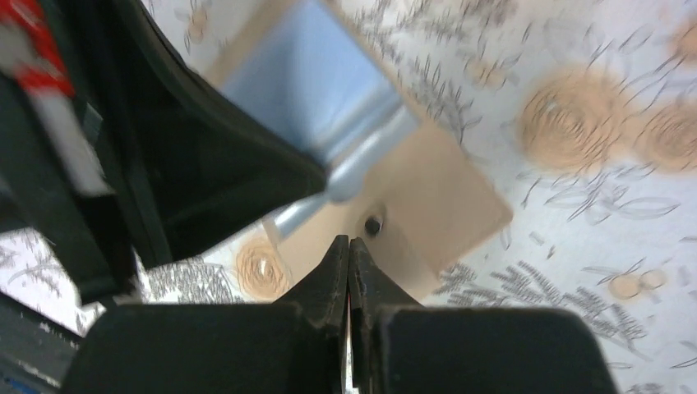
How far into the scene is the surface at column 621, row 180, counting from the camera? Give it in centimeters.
15.3cm

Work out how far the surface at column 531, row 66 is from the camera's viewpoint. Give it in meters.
0.156m

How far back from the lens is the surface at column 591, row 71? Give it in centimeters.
15.0cm

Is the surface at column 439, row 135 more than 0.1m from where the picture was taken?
yes

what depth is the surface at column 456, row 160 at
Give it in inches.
6.6in

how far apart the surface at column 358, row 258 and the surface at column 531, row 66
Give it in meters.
0.117m

